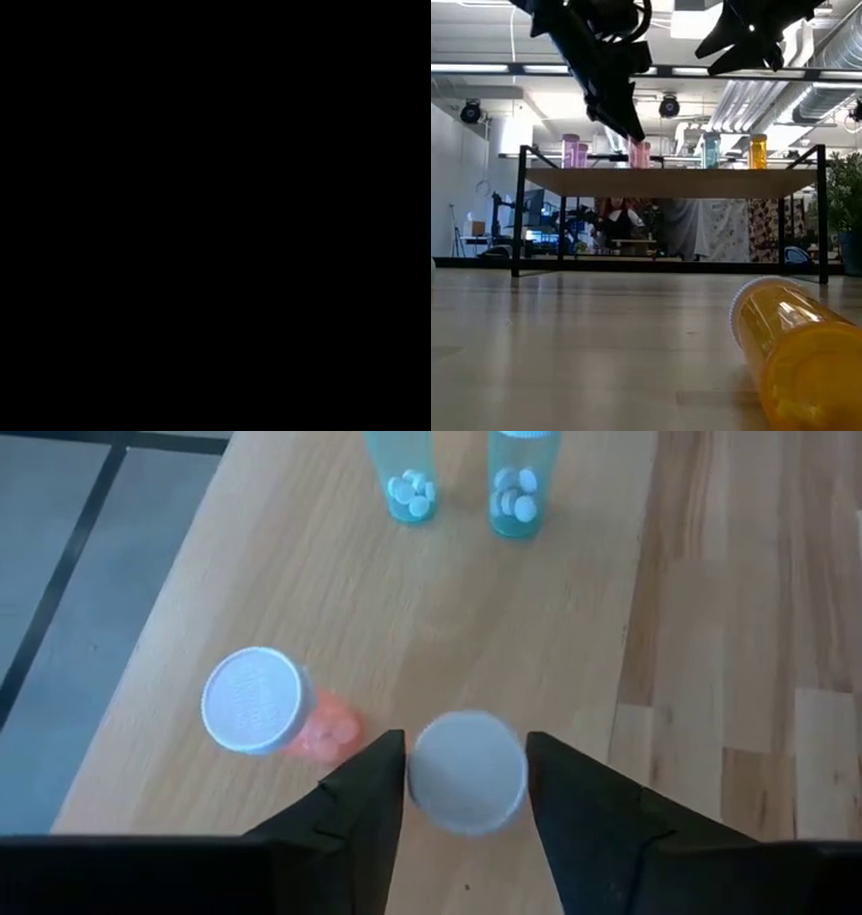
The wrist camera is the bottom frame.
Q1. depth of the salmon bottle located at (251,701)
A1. Estimated at 0.11 m.

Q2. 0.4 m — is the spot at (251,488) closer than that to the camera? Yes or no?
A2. yes

